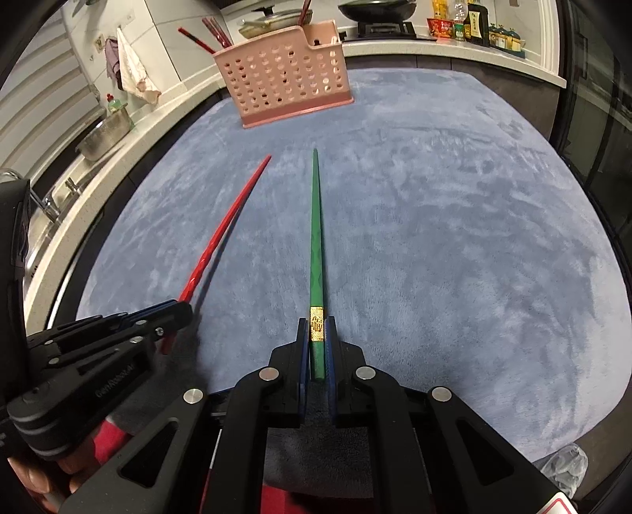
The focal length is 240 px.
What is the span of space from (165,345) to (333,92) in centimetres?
38.1

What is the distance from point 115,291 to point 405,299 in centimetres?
30.9

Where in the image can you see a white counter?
[454,51]

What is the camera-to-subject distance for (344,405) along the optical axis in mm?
68

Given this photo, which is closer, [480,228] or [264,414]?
[264,414]

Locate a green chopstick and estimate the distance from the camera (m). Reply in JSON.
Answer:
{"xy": [316, 237], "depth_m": 0.172}

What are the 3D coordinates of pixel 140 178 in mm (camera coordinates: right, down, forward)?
(-412, -202, 429)

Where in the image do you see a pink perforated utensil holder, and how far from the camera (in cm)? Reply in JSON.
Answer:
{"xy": [284, 79], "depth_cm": 28.1}

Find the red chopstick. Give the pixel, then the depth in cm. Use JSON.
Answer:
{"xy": [222, 228], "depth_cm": 20.8}

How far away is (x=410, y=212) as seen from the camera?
17.8 centimetres

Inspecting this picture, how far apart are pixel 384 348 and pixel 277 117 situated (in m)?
0.36

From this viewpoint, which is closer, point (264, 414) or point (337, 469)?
point (264, 414)

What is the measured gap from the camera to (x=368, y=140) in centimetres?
24.7

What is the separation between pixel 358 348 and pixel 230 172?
0.26 metres

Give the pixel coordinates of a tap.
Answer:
[47, 202]

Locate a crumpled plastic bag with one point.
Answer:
(565, 462)

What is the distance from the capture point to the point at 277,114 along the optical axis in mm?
329

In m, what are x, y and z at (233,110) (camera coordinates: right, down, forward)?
(-0.187, -0.346, 0.440)

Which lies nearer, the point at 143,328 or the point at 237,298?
the point at 143,328

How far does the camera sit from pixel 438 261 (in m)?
0.15

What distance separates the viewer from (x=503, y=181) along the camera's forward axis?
174 mm

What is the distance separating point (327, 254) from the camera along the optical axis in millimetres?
176

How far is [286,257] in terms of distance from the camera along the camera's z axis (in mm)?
183
